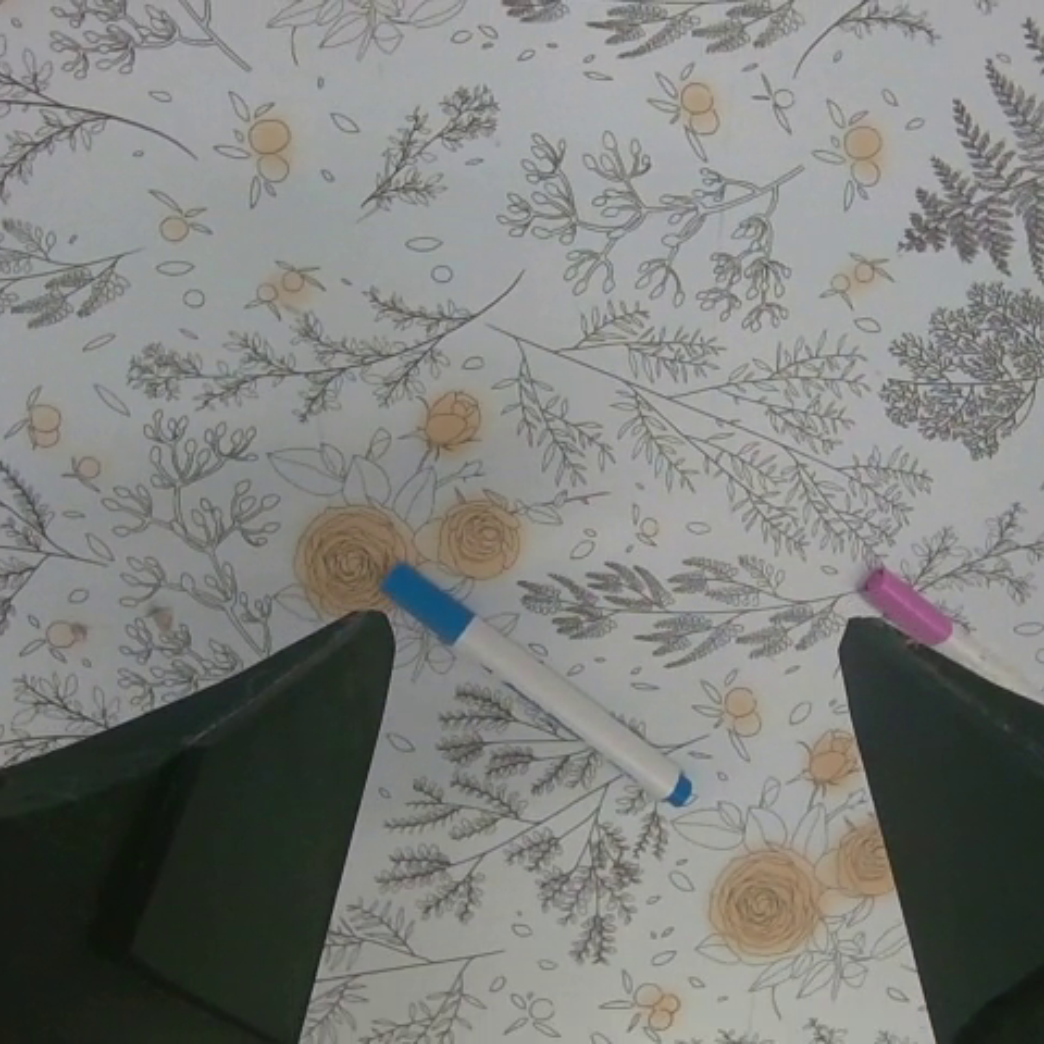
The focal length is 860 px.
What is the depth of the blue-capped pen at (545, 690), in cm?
28.1
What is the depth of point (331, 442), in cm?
27.7
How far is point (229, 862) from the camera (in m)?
0.09
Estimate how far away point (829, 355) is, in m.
0.29
